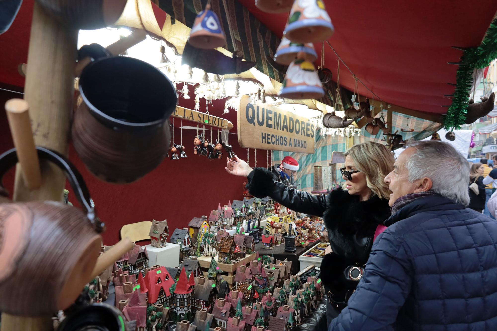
How far back from the lens is the point at (171,97) (centimetres)? Roughly is fine. Number only.
Answer: 56
What depth would a depth sensor at the camera report for the ceramic bell with blue design located at (301,80) (centimetres)? Roughly is fine. Number only.
Answer: 70
Measure the straight-line distance from the point at (430,0) to the ceramic bell with blue design located at (301,80). Give it in centimetres. Roughly is fine. Number only.
Answer: 56
What's the camera's distance to the point at (67,99) (centimetres)? Roughly is fine. Number only.
Answer: 56
What distance separates the point at (430,0) from the camera (centimetres)? Roughly is fine. Number only.
Answer: 99
Need depth of the point at (152,96) from the camera. Give it in centimetres. Roughly is fine. Number only.
Answer: 58
In the actual world, the point at (67,99) is how far from the point at (152,96) (centimetres)? Roughly is fine. Number only.
Answer: 13
